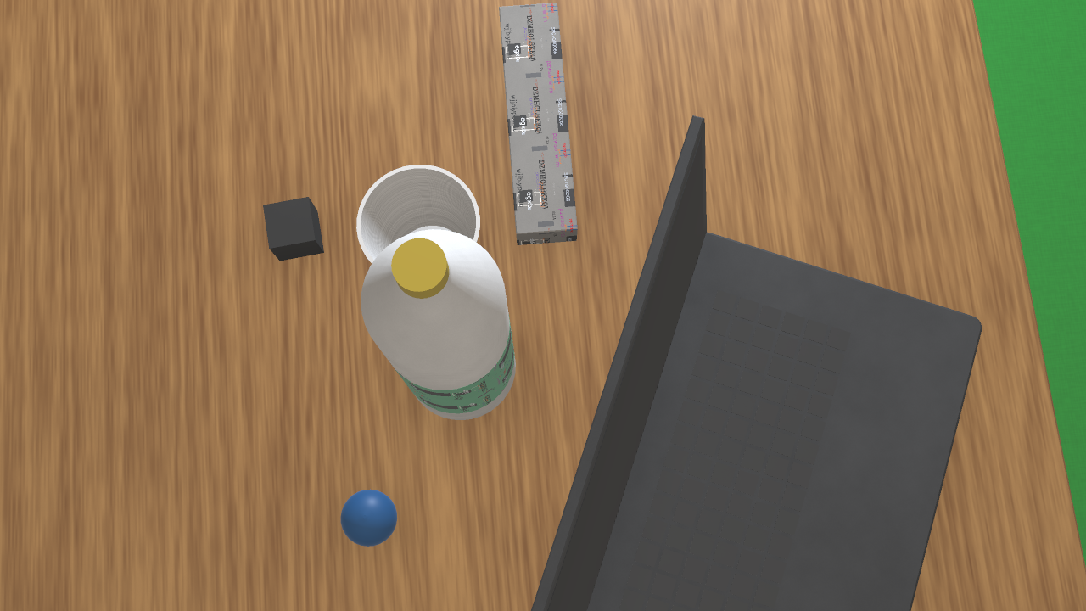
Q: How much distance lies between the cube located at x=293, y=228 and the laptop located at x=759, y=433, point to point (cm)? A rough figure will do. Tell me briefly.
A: Roughly 40 centimetres in a straight line.
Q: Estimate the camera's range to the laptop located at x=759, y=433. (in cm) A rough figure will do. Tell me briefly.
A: Close to 89 centimetres.
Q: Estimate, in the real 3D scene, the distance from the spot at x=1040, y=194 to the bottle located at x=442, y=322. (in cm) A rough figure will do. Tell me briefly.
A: Around 131 centimetres.
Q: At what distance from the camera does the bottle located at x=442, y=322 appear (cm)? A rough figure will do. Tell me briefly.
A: Roughly 64 centimetres from the viewpoint.
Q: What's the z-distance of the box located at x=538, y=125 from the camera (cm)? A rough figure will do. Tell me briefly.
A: Approximately 92 centimetres.
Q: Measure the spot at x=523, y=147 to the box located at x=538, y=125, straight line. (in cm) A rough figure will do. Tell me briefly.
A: Close to 2 centimetres.
